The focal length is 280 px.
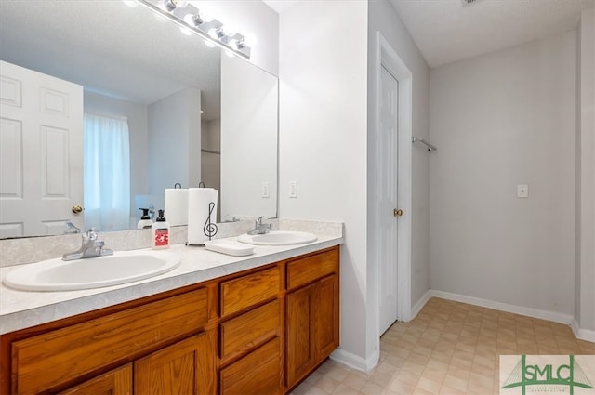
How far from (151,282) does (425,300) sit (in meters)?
2.70

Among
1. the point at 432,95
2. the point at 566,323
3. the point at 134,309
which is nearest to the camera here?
the point at 134,309

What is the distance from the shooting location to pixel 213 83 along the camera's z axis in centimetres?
173

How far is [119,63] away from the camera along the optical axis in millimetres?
1326

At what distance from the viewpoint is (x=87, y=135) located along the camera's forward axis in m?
1.20

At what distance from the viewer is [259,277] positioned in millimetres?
1239

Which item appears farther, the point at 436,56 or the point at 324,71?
the point at 436,56

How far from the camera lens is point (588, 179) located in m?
2.03

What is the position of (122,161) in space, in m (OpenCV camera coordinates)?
(-0.82, -0.17, 1.32)

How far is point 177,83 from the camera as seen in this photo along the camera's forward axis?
1558 mm

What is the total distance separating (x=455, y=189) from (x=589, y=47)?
139 centimetres

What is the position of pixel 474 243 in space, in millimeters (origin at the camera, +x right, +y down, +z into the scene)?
(1725, 444, 2766)

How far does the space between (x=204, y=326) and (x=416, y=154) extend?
2.30 m

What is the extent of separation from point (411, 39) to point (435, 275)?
228 centimetres

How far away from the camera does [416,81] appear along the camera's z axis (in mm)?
2535

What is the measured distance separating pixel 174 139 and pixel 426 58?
2519mm

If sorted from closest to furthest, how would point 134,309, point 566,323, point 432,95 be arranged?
1. point 134,309
2. point 566,323
3. point 432,95

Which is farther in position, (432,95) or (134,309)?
(432,95)

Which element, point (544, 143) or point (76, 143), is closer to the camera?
point (76, 143)

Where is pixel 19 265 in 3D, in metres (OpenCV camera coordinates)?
(-1.00, 0.24, 1.02)

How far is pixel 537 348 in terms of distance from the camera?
193 centimetres

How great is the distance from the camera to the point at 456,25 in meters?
2.25

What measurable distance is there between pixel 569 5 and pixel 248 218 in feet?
8.87
